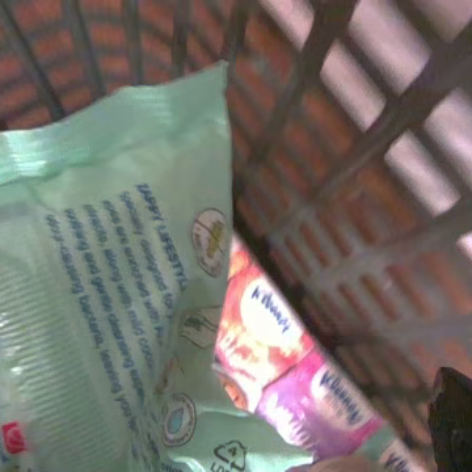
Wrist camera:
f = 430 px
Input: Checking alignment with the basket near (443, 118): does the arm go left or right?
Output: right
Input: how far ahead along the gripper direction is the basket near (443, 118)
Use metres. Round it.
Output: ~0.05 m
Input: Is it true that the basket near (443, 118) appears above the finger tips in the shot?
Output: yes
